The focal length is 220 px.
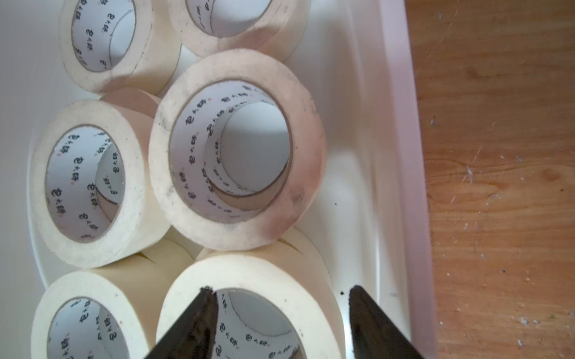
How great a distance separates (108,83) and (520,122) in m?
0.339

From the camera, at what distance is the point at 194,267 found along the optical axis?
137 millimetres

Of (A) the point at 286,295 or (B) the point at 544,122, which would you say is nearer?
(A) the point at 286,295

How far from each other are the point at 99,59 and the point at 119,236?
7.72 inches

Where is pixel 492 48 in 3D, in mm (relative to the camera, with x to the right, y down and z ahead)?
(151, -90, 165)

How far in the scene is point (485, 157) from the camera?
16.7cm

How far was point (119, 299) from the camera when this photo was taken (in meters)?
0.152

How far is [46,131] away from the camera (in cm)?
16.9

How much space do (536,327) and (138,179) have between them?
290mm

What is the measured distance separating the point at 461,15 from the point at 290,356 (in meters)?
0.272

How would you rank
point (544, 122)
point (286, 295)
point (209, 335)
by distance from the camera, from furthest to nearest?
point (544, 122)
point (286, 295)
point (209, 335)

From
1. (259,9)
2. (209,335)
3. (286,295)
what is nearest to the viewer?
(209,335)

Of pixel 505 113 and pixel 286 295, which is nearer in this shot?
pixel 286 295

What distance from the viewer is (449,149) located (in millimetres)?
173

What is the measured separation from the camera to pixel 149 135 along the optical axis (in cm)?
15.8

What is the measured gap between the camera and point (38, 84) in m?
0.225

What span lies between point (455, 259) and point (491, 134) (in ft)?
0.297

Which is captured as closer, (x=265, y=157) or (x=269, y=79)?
(x=269, y=79)

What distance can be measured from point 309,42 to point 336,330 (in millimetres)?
202

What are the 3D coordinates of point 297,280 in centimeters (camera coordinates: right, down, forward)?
(0.5, 5.2, 12.4)

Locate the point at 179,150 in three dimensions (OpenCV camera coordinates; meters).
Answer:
(-0.075, -0.019, 0.152)

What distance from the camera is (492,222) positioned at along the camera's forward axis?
0.167 metres

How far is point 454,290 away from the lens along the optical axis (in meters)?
0.173
